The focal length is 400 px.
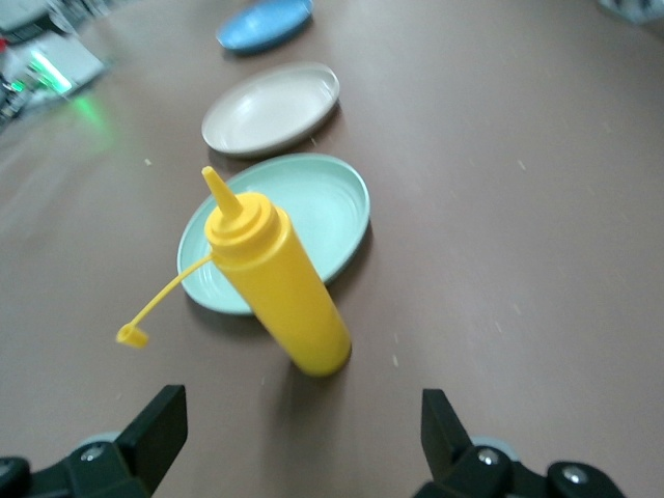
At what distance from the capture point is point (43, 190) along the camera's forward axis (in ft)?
2.137

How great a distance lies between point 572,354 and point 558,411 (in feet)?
0.131

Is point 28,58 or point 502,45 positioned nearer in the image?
point 502,45

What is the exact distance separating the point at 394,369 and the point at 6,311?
46.7 centimetres

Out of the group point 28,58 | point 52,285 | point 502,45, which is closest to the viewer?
point 52,285

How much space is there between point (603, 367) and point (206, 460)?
0.894 ft

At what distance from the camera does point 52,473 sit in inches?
4.07

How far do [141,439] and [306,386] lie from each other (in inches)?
7.61

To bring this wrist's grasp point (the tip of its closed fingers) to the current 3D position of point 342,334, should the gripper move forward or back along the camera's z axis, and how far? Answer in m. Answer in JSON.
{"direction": "forward", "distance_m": 0.124}

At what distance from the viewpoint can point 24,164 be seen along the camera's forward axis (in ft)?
2.454

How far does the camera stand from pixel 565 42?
48.4cm

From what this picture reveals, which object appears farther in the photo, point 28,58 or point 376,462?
point 28,58

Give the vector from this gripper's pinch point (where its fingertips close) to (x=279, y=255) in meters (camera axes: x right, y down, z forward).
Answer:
(-0.017, -0.057, 0.041)

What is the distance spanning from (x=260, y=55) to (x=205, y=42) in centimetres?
22.9

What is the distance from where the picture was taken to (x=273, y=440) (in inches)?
11.03

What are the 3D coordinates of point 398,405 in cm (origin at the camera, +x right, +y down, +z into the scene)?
(4.3, 10.4, 27.1)

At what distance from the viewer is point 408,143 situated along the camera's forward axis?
0.447m

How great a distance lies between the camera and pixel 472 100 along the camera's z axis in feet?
1.522

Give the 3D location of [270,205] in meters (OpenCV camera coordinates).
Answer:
(-0.033, -0.023, 0.204)

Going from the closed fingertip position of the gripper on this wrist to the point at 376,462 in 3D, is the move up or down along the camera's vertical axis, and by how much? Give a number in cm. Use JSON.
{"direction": "down", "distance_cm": 7.4}

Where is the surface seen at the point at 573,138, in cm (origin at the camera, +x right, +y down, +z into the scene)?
(22.8, -10.7, 38.0)

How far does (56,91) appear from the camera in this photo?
0.927 meters

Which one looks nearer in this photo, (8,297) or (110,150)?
(8,297)

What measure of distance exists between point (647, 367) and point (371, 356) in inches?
6.79

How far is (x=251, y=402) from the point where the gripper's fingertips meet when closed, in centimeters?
15.9

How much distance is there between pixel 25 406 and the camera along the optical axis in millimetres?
368

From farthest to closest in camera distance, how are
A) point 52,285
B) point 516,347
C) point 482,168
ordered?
point 52,285, point 482,168, point 516,347
